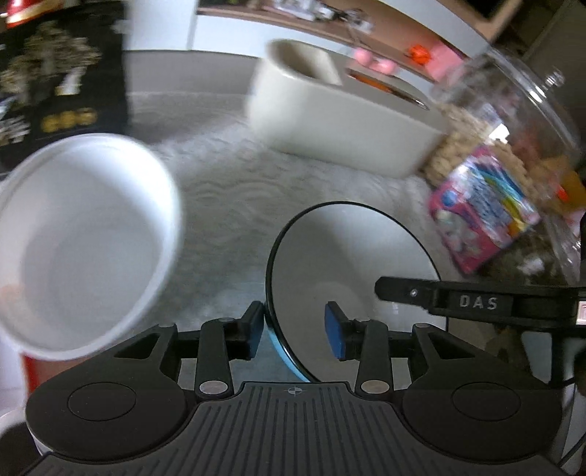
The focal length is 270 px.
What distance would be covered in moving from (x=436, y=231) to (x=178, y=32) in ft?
4.749

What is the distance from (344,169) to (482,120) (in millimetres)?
225

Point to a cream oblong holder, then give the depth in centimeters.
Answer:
(337, 117), 25.8 centimeters

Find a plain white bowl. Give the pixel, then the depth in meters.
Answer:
(81, 242), 0.181 meters

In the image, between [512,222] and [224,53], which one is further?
[224,53]

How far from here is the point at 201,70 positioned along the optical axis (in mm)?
1041

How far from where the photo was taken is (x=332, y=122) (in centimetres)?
26.3

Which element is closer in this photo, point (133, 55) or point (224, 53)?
point (133, 55)

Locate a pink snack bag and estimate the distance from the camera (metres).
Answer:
[483,212], 0.290 metres

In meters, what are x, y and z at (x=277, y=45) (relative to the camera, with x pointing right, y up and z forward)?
(-0.019, 0.221, 0.251)

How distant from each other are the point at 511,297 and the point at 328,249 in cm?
12.6

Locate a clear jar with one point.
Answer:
[520, 121]

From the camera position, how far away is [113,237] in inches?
7.64

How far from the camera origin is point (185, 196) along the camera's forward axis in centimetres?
23.7

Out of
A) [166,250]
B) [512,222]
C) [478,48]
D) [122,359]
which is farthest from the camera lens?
[478,48]

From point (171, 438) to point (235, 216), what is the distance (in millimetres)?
216

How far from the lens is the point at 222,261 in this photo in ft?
0.724

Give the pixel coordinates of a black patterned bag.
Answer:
(55,84)

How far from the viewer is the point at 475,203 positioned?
0.974ft

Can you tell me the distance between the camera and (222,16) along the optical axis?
3.169 ft

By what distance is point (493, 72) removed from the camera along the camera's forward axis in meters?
0.250

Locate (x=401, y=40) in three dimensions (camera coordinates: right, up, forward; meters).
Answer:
(0.756, 1.418, 1.427)
